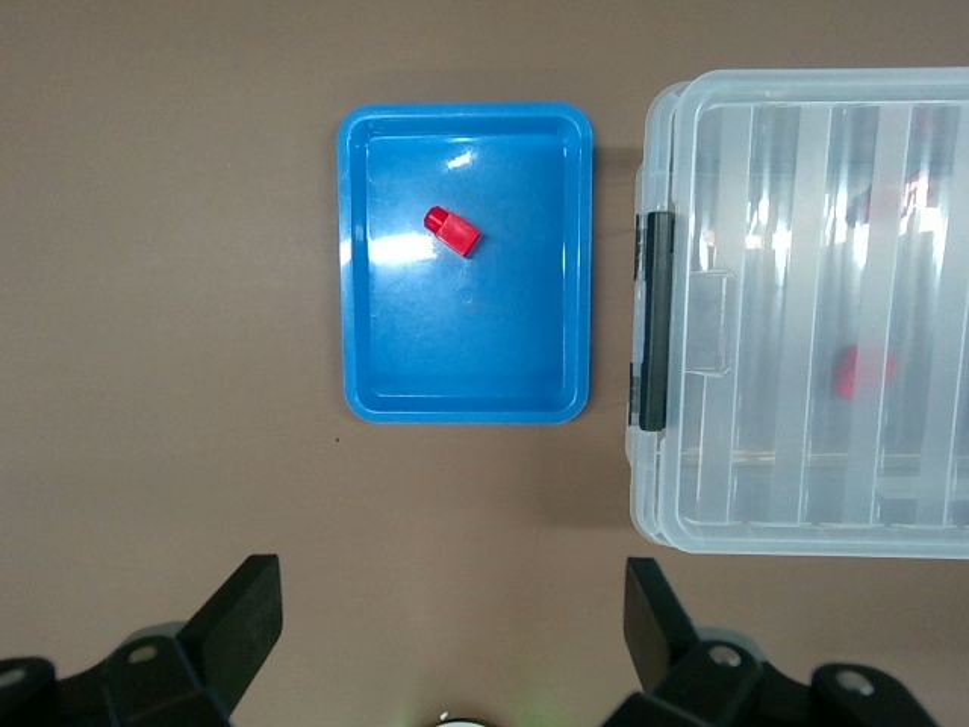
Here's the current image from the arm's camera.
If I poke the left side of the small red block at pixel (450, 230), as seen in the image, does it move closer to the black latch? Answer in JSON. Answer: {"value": "yes"}
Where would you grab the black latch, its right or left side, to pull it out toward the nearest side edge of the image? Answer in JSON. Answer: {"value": "right"}
